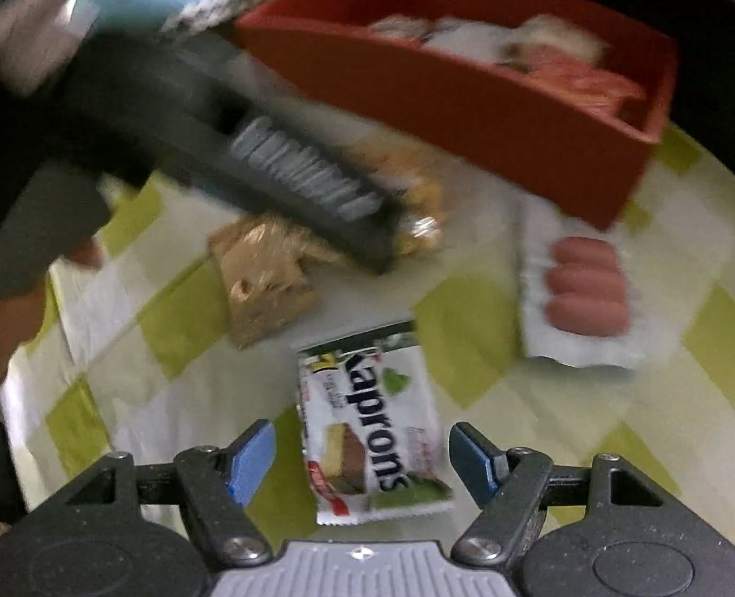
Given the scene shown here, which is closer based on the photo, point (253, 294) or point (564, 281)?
point (564, 281)

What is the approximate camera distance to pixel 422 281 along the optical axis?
0.751 ft

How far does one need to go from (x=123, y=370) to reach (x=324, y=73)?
0.835 feet

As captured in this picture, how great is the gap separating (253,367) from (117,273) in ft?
0.50

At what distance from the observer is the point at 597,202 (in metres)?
0.20

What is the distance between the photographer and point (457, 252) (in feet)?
0.77

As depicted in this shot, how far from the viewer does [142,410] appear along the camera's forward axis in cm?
22.6

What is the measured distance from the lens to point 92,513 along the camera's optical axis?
0.05 metres

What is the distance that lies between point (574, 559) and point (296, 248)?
0.703 feet

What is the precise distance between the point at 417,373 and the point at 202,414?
0.453 feet

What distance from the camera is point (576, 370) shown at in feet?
0.63

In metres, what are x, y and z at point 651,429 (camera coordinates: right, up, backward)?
(0.154, -0.066, -0.170)

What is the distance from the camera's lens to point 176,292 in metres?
0.26

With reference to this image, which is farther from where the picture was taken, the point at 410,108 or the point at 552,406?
the point at 410,108

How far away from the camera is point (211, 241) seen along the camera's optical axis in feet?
0.85

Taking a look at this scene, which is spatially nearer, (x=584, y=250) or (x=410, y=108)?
(x=584, y=250)

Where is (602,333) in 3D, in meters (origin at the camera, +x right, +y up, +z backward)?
(0.127, -0.016, -0.190)

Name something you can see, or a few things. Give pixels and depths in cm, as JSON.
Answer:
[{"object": "sausage pack", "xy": [578, 290], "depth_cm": 19.8}]
